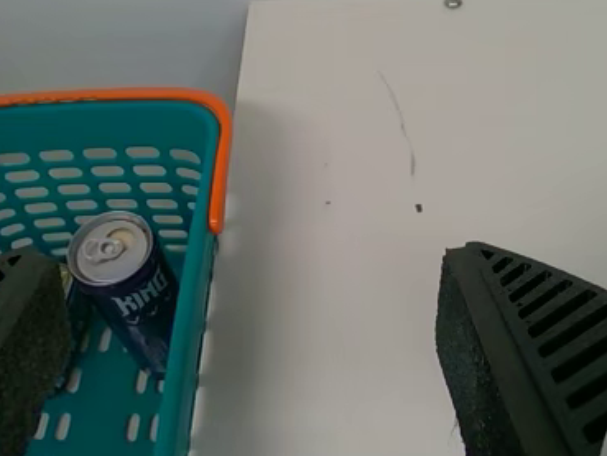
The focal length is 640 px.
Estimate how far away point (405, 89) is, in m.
0.471
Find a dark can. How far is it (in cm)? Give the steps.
Pixel: (134, 290)
Opposite edges: (103, 316), (166, 264)
Size in pixels = √((166 - 103)² + (316 - 264)²) = 82 px
Actual size ≈ 5.3 cm
Distance = focal length × actual size / size in pixels = 640 × 5.3 / 82 = 41.4 cm
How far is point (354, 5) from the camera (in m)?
0.532
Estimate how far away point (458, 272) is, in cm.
11.0
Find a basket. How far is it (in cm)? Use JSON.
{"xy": [199, 315], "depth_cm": 34.1}
